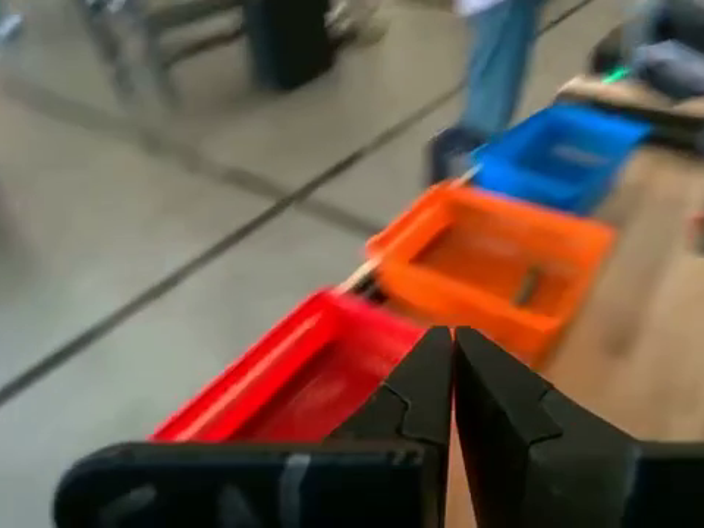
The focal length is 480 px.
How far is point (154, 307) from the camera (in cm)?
164.1
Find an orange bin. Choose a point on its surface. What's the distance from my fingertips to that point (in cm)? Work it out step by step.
Where the fingertips would meet: pixel (459, 351), depth ~ 11.0 cm
Orange bin: pixel (489, 258), depth ~ 41.6 cm
Forward = object depth - fingertip depth = 41.6 - 11.0 = 30.6 cm
Right of the fingertips ~ 5.4 cm
Down from the fingertips ~ -2.7 cm
Total distance = sqrt(forward**2 + right**2 + down**2) = sqrt(30.6**2 + 5.4**2 + (-2.7)**2) = 31.2 cm
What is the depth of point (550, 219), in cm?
37.3
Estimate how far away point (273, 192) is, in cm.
216.8
